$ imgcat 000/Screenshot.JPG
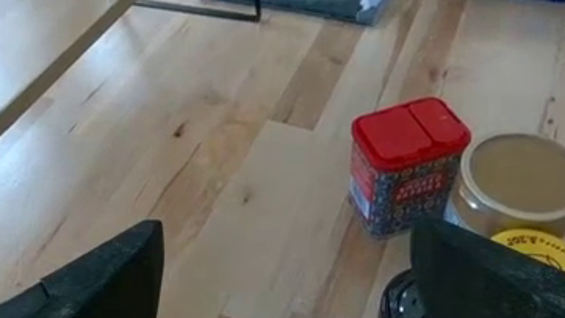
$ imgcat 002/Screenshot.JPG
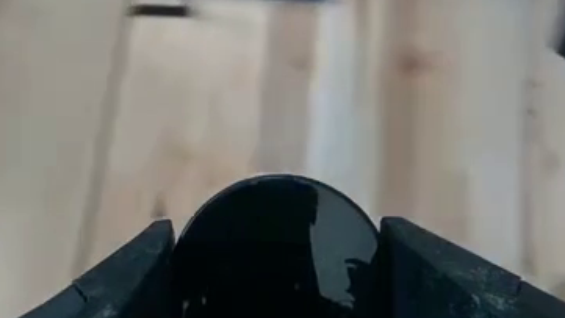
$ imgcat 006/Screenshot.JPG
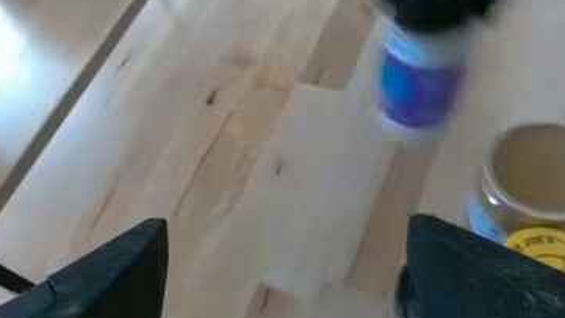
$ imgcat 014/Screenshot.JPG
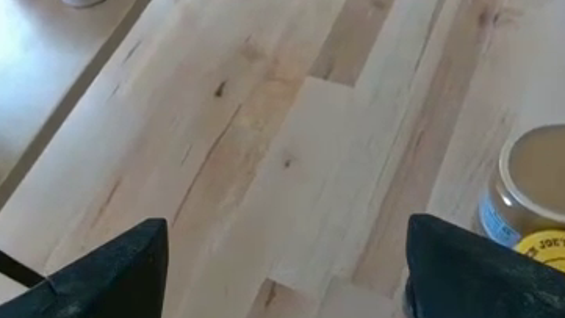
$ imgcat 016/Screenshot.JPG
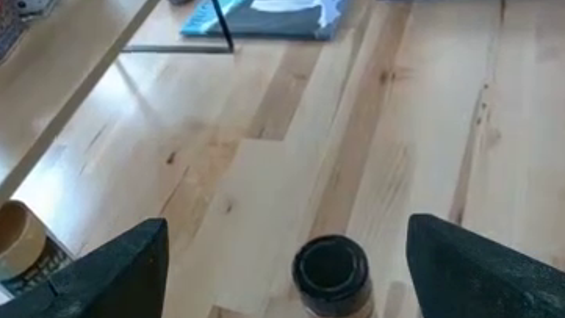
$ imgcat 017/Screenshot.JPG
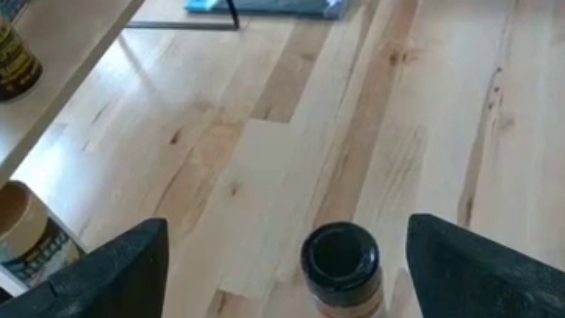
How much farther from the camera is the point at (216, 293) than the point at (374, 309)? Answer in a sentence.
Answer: The front-to-back separation from the point at (374, 309) back to the point at (216, 293) is 9.5 centimetres.
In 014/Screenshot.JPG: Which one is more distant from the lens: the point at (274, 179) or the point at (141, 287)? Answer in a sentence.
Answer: Of the pair the point at (274, 179) and the point at (141, 287), the one farther out is the point at (274, 179).
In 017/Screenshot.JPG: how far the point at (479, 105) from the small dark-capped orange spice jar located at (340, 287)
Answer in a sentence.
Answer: distance from the point at (479, 105) to the small dark-capped orange spice jar located at (340, 287) is roughly 26.7 centimetres
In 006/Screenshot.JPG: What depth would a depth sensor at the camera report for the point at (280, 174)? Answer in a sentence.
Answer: The camera is separated from the point at (280, 174) by 41.8 centimetres.
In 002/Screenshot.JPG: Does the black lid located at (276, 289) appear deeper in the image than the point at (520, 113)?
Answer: Nope
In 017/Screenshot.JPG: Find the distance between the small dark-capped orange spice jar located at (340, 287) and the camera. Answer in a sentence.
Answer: The distance between the lens and the small dark-capped orange spice jar located at (340, 287) is 28.4 centimetres.
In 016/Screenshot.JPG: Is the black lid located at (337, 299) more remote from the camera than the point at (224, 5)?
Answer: Nope
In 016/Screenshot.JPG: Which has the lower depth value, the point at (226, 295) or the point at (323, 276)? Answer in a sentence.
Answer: Out of the point at (226, 295) and the point at (323, 276), closest to the camera is the point at (323, 276).
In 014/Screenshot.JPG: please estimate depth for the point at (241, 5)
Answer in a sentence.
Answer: The point at (241, 5) lies at roughly 51.8 centimetres from the camera.
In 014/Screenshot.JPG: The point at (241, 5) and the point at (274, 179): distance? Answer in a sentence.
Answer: Between the point at (241, 5) and the point at (274, 179), the distance is 20.7 centimetres.
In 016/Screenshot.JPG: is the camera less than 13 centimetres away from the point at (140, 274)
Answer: Yep
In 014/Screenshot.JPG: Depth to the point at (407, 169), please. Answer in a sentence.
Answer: From the lens, the point at (407, 169) is about 39.9 centimetres away.
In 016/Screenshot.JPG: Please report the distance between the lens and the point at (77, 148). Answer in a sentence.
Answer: The distance between the lens and the point at (77, 148) is 58.0 centimetres.
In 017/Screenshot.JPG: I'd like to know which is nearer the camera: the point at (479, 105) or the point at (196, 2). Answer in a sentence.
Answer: Weighing the point at (479, 105) against the point at (196, 2) for camera distance, the nearer is the point at (479, 105).
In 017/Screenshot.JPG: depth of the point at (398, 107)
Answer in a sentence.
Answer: Along the camera's viewing axis, the point at (398, 107) is 49.2 centimetres out.
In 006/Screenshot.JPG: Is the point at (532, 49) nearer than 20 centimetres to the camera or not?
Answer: Nope
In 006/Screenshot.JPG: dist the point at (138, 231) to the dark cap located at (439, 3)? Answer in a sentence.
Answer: The point at (138, 231) and the dark cap located at (439, 3) are 18.1 centimetres apart.
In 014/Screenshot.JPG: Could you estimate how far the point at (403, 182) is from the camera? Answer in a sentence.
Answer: The point at (403, 182) has a depth from the camera of 39.4 centimetres.
